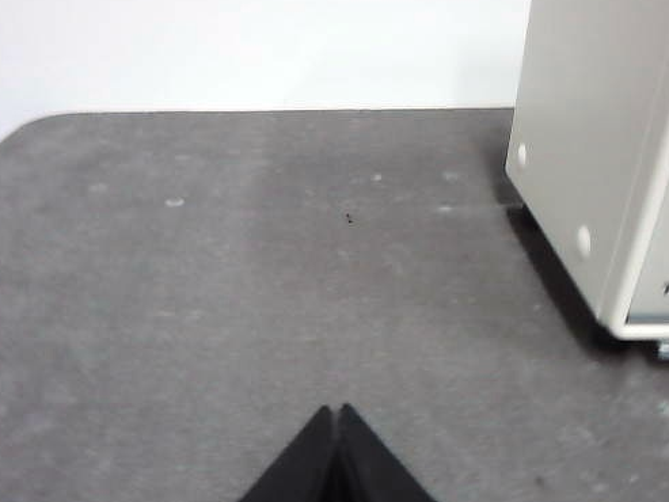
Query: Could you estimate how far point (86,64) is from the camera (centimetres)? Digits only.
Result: 68.4
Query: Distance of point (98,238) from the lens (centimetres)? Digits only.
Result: 45.6
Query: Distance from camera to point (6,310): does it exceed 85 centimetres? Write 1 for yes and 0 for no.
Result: 0
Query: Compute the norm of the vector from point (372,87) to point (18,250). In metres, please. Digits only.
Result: 0.423
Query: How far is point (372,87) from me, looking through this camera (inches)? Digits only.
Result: 28.0
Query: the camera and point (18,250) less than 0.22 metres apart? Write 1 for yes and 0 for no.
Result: 0
